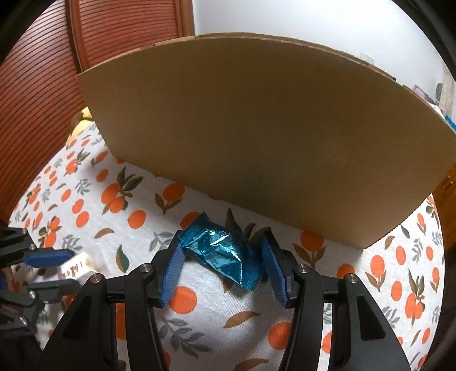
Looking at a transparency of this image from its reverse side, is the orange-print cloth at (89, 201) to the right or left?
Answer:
right
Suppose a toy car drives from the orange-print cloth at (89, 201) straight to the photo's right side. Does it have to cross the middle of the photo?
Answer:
yes
